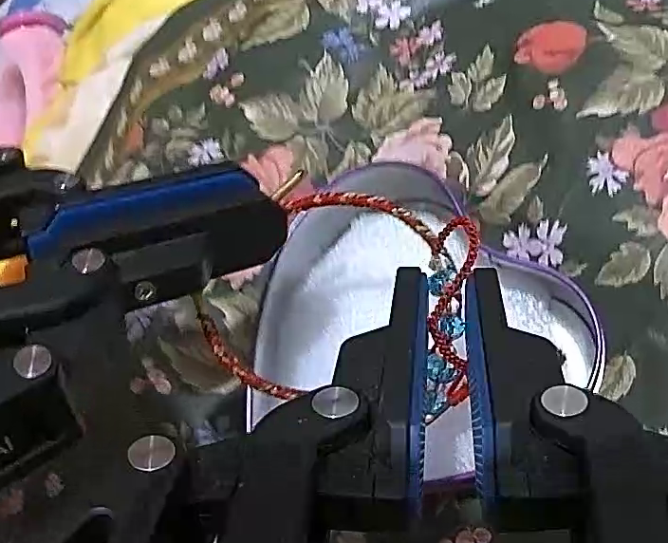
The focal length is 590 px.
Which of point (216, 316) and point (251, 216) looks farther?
point (216, 316)

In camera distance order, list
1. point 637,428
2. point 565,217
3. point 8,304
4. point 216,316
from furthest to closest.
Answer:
1. point 216,316
2. point 565,217
3. point 8,304
4. point 637,428

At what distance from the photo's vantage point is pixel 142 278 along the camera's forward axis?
11.6cm

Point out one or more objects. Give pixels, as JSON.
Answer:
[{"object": "thin red cord bracelet", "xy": [445, 325]}]

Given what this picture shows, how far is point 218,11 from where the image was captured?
305 millimetres

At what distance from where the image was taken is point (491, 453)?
0.250ft

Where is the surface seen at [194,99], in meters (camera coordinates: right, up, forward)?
(-0.068, 0.079, 0.266)

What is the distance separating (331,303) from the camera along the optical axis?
0.180 meters

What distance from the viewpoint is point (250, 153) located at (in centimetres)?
23.3

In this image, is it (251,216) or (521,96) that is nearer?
(251,216)

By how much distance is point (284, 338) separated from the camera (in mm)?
178

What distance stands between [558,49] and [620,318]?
10.5 cm

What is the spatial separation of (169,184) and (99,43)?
0.344m

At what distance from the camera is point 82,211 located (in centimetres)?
12.4

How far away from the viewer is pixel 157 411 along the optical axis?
20.2cm

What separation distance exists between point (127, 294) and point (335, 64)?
166mm

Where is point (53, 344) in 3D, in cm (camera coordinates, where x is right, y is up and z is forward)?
(-4.9, -1.5, 9.4)

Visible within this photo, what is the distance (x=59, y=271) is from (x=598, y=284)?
14.6 cm
